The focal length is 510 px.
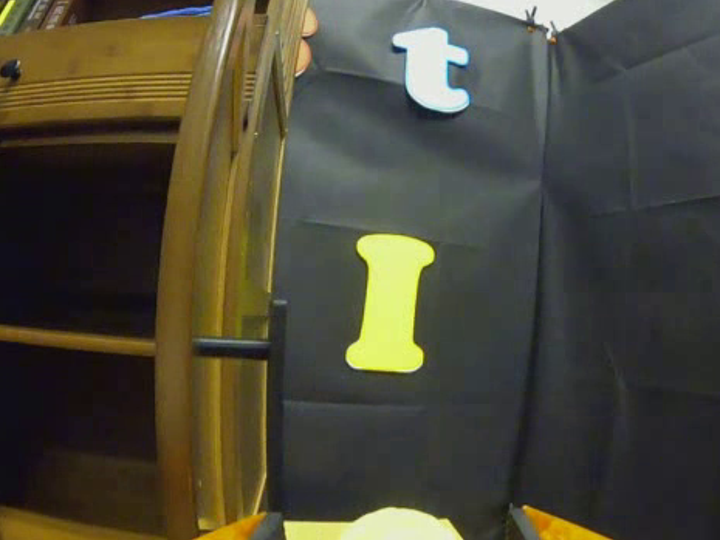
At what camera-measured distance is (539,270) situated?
3.676 feet

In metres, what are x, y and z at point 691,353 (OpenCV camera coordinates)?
(0.556, 0.155, 0.688)

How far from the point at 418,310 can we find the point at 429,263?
116 millimetres

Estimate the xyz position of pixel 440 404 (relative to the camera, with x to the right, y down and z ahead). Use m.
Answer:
(0.174, 0.334, 1.035)

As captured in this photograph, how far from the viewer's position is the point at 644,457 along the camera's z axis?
725 millimetres

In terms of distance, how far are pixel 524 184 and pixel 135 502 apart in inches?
43.09

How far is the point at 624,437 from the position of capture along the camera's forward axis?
784 millimetres

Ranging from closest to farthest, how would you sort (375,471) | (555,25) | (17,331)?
(17,331), (375,471), (555,25)

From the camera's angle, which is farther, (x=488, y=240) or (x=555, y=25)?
(x=555, y=25)

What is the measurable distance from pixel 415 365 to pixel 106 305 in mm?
634

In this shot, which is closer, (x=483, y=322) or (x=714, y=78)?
(x=714, y=78)

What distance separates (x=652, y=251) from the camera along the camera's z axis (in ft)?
2.657

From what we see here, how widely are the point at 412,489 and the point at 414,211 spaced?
705 mm

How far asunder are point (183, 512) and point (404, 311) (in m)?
0.910

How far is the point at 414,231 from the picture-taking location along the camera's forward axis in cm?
105.7

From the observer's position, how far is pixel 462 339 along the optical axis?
3.475ft

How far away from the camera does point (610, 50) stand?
38.31 inches

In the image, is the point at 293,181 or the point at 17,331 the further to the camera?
the point at 293,181

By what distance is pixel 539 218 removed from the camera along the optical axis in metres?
1.135

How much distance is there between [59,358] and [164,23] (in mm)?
630

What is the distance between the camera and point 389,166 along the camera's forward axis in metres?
1.060

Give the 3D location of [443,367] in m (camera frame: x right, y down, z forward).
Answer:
(0.181, 0.240, 1.044)

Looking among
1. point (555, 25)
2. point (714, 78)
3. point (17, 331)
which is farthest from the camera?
point (555, 25)
